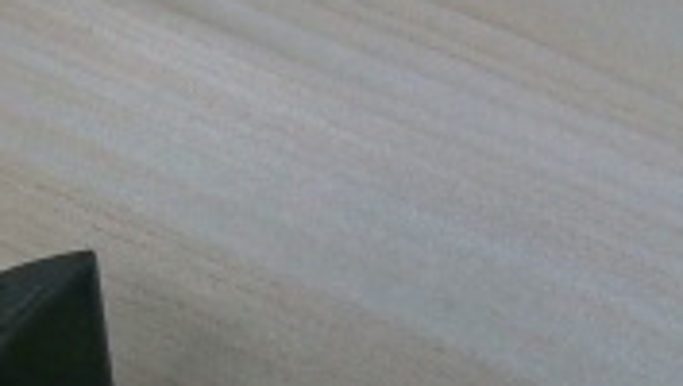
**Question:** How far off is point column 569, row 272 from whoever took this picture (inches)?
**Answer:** About 4.1 inches.

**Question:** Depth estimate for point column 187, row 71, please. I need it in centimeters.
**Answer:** It's 12.6 centimeters away.

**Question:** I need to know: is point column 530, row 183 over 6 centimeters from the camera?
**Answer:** yes

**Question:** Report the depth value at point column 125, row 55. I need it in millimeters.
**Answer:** Somewhere near 128 millimeters.

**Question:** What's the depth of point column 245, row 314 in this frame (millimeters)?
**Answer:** 106 millimeters.

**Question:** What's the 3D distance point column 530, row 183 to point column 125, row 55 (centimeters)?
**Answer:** I get 6.2 centimeters.

